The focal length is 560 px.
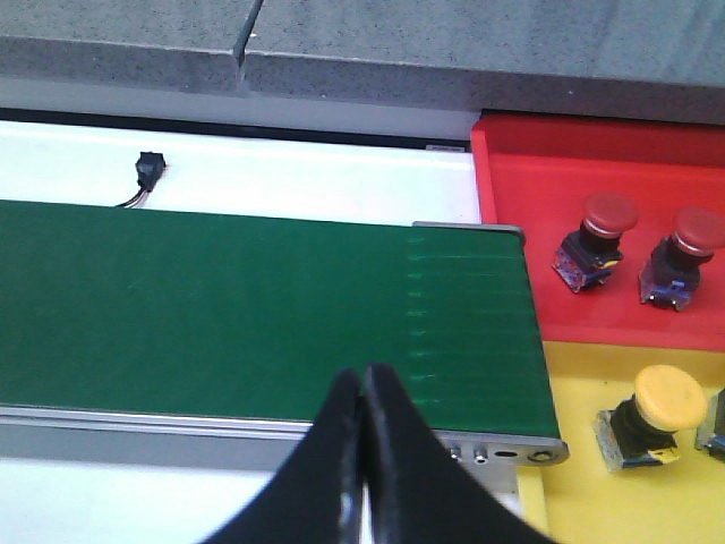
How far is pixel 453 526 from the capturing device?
0.204 feet

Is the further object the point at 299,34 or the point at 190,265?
the point at 299,34

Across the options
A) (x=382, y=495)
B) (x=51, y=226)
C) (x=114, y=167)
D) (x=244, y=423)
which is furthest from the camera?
(x=114, y=167)

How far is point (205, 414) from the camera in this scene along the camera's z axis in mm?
297

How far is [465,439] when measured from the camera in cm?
29.4

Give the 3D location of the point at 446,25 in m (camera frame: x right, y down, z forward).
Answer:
(0.082, -0.218, 0.525)

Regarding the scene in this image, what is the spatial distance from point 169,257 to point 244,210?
13.7 centimetres

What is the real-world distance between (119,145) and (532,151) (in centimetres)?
40.0

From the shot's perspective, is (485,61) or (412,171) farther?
(412,171)

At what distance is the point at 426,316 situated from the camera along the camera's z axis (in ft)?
1.125

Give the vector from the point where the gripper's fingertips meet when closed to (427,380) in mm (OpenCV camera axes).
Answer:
(36, 36, 198)

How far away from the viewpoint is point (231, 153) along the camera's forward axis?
1.773ft

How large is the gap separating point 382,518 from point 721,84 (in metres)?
0.537

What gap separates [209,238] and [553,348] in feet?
0.803

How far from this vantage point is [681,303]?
421 mm

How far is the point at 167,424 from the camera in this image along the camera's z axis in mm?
298

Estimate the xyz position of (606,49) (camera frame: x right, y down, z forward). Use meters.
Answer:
(0.223, -0.189, 0.507)

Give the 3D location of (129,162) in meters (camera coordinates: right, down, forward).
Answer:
(-0.215, -0.090, 0.526)

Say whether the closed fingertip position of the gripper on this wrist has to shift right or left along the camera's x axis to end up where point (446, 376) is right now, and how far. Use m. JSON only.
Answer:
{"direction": "right", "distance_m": 0.047}

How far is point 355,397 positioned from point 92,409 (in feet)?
0.818

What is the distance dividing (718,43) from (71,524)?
2.113 ft

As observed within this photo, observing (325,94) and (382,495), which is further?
(325,94)

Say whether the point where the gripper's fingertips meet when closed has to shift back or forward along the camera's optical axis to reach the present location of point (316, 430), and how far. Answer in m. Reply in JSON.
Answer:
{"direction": "back", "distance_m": 0.029}

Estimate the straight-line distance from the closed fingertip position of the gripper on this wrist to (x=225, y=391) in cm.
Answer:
20.7

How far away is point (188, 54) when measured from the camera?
48.1cm

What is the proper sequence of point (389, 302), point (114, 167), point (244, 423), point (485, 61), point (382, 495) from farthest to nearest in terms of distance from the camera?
1. point (114, 167)
2. point (485, 61)
3. point (389, 302)
4. point (244, 423)
5. point (382, 495)

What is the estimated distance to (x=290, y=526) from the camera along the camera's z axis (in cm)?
6.3
